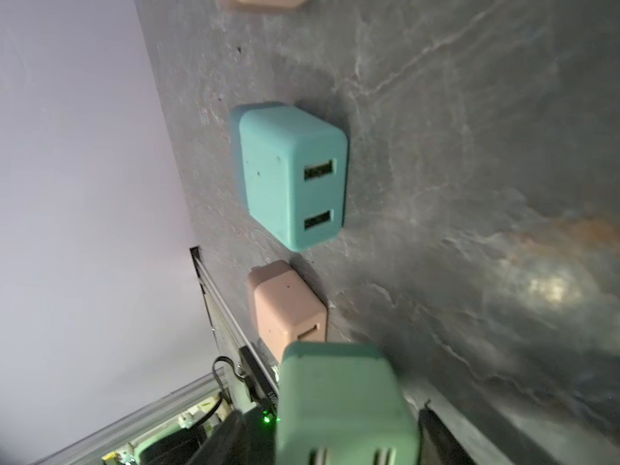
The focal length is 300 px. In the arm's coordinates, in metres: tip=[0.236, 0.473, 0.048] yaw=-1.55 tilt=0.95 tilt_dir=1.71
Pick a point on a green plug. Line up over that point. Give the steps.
Green plug: at (345, 429)
Where the gripper would land: (407, 374)
Gap right in the picture ≈ 0.008 m (as if seen from straight overhead; perspective puts the point's pixel left of the landing spot)
Gap up in the picture ≈ 0.012 m (as if seen from straight overhead; perspective puts the point's pixel below the landing spot)
Picture right, in the arm's axes = (cos(yaw), sin(yaw)) = (cos(-1.55), sin(-1.55)) = (0.021, -1.000)
Picture up, in the arm's axes = (-sin(yaw), cos(yaw)) = (1.000, 0.021)
Move = gap right × picture right + gap up × picture up = 0.008 × (0.021, -1.000) + 0.012 × (1.000, 0.021) = (0.012, -0.008) m
Goal = tip + move = (0.236, 0.473) + (0.012, -0.008) = (0.248, 0.465) m
Length of the move = √(0.012² + (-0.008)²) = 0.014 m
Already lined up (within 0.02 m)? 0.014 < 0.02, so yes
